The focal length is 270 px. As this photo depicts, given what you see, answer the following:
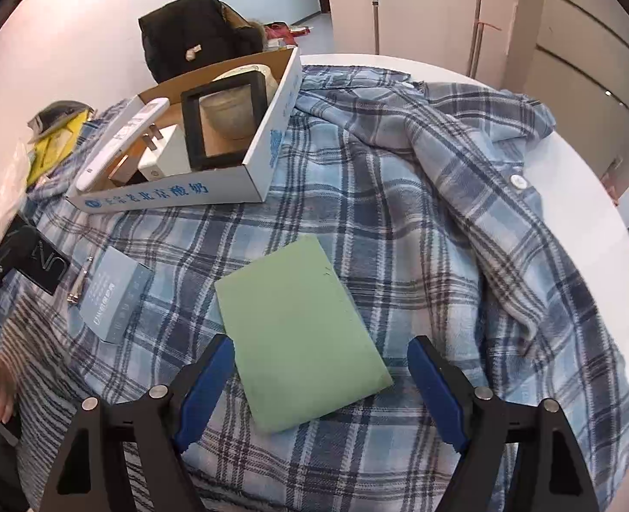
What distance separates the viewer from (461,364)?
3.80 inches

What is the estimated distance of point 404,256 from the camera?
0.144m

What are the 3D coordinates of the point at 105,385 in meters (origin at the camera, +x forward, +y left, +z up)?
(0.133, 0.155, -0.093)

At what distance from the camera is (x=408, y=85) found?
209 mm

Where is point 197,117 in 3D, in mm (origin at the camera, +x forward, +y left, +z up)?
(184, 98, 116)

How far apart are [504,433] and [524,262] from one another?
0.099 meters

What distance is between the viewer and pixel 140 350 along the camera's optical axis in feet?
0.471

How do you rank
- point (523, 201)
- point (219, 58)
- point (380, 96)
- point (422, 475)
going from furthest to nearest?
1. point (219, 58)
2. point (380, 96)
3. point (523, 201)
4. point (422, 475)

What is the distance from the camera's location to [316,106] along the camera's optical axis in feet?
0.709

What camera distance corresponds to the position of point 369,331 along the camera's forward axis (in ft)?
0.434

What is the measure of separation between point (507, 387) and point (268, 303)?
13.7 cm

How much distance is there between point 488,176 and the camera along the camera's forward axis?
12.8cm

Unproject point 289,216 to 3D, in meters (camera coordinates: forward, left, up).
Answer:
(0.172, 0.016, 0.026)

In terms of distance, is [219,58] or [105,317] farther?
[219,58]

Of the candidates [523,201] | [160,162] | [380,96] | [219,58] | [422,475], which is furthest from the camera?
[219,58]

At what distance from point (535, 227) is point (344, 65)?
28.0 cm

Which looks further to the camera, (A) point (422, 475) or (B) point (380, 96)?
(B) point (380, 96)

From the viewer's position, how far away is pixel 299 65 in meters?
0.222

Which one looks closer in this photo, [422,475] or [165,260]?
[422,475]

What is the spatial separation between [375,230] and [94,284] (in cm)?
20.9

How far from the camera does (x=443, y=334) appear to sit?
0.358ft

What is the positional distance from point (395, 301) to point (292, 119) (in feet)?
0.589

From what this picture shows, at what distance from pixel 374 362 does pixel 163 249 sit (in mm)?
162
